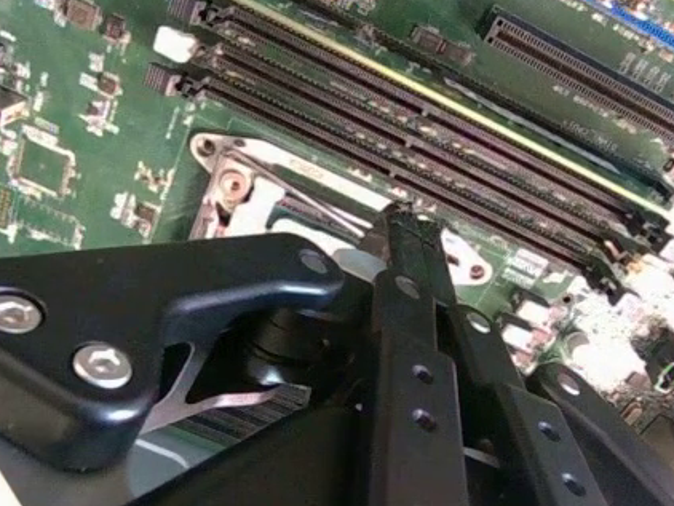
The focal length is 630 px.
Prompt: Of point (607, 473) and point (404, 114), which is a longer way from the camera?
Response: point (404, 114)

Prompt: does point (114, 61) exceed 370 millimeters in distance from the camera
Answer yes or no.
Response: no

Prompt: How far is it from point (243, 260) over to point (570, 61)? No need to be exact.
Response: 110 millimeters

Prompt: What distance separates point (23, 356) from the camera? No need to be exact.
Response: 70 millimeters

Prompt: the depth at point (243, 260)? No need to be exact.
Response: 105 millimeters

Prompt: How far away does point (513, 184) sit from the point where this was shot? No need to be exact.
Response: 187 millimeters

